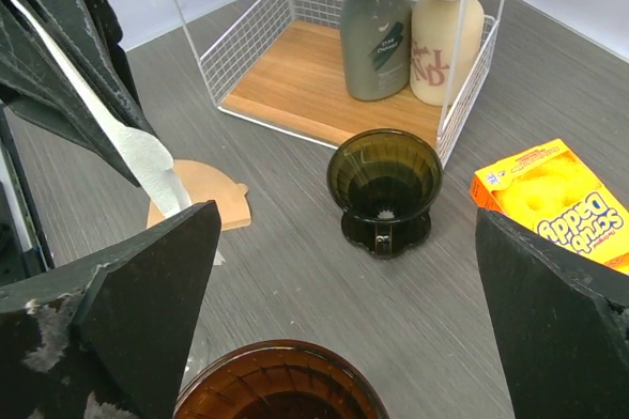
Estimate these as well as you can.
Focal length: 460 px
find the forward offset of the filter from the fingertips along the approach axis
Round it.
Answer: 3 centimeters
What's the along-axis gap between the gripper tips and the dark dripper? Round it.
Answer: 21 centimeters
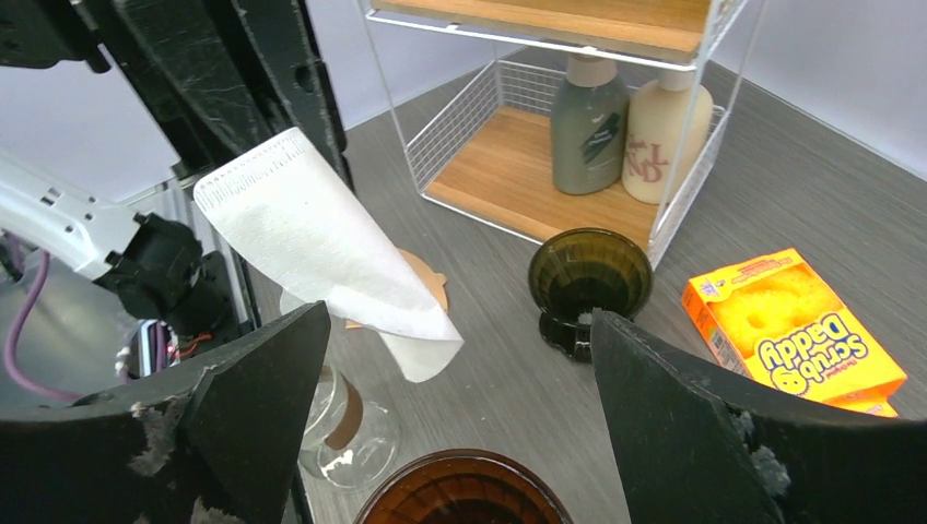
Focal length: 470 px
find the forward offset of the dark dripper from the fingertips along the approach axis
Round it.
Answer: 20 centimeters
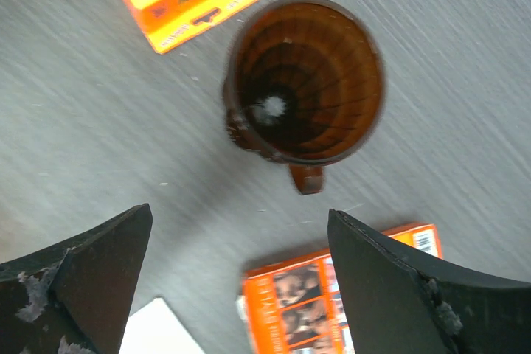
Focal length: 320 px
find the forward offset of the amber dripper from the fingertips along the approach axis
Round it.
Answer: 14 centimeters
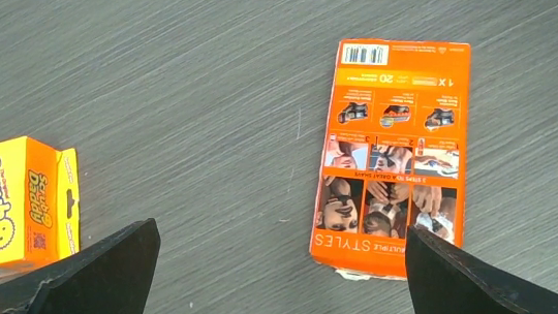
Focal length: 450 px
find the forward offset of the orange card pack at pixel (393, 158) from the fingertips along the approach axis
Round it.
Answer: 14 centimeters
